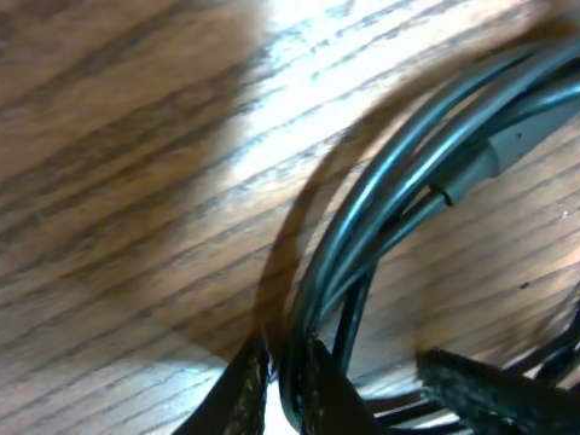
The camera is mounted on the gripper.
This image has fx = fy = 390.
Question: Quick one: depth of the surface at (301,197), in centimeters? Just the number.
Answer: 8.1

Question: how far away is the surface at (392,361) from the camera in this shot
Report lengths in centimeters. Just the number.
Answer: 11.4

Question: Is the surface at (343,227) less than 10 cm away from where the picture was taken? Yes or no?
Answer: yes

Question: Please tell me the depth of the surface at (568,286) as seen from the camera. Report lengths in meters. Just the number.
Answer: 0.126

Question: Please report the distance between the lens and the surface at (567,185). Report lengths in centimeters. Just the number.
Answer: 10.5

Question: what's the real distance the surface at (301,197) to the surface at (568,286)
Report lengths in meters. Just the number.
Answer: 0.102

